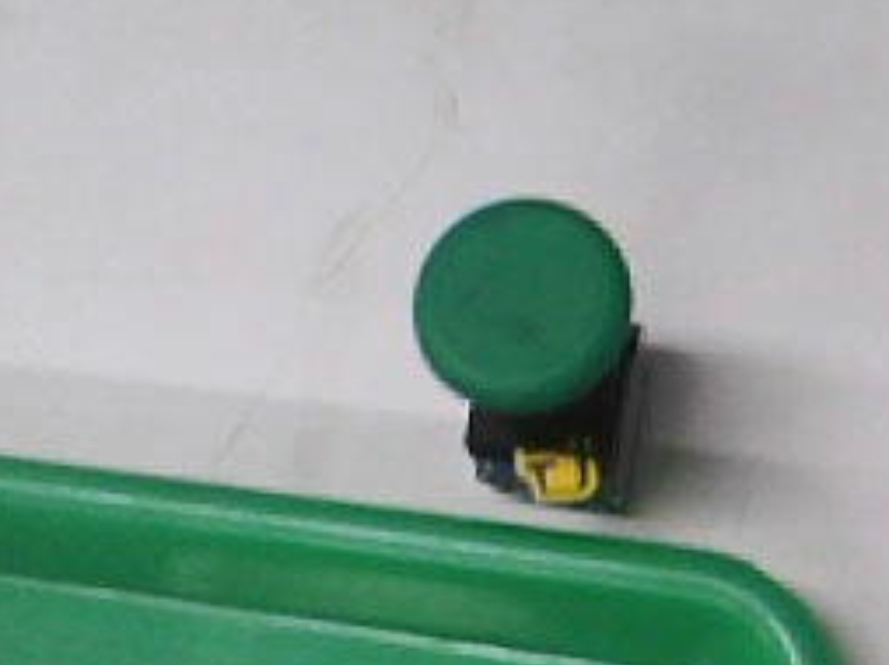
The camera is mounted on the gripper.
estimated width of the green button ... 37 millimeters
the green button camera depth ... 295 millimeters
